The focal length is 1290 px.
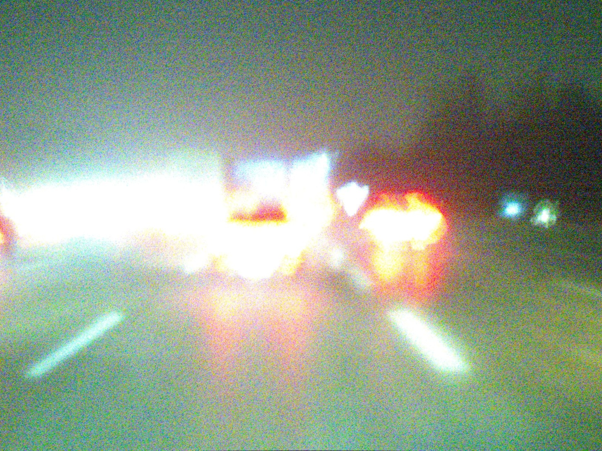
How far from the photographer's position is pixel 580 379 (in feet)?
37.3

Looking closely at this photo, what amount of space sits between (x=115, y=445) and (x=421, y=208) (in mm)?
33304

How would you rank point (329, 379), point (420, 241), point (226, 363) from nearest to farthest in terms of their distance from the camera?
point (329, 379) < point (226, 363) < point (420, 241)

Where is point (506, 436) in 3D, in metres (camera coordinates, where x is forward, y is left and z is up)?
(8.36, -1.33, -1.36)

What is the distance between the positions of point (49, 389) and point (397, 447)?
135 inches

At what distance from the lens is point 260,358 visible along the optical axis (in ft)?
42.0

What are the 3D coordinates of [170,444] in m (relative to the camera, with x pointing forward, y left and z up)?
(8.17, 0.83, -1.38)

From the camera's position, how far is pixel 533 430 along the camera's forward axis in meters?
8.64

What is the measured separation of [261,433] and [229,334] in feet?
20.1

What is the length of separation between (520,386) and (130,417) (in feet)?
10.9

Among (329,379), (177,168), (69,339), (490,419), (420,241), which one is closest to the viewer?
(490,419)

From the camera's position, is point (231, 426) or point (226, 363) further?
point (226, 363)

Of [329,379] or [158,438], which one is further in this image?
[329,379]

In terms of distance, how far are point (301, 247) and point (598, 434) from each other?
1318 cm

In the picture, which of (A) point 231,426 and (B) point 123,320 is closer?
(A) point 231,426

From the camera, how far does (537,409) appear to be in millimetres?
9575

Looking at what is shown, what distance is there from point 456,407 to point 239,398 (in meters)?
1.71

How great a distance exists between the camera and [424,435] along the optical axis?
27.6ft

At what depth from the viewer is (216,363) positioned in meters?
12.0

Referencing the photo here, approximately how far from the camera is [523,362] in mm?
12418

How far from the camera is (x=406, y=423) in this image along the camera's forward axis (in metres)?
8.91

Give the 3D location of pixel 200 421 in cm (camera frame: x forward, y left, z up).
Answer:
(895, 70, -135)

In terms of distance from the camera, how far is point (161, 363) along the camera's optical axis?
1230cm
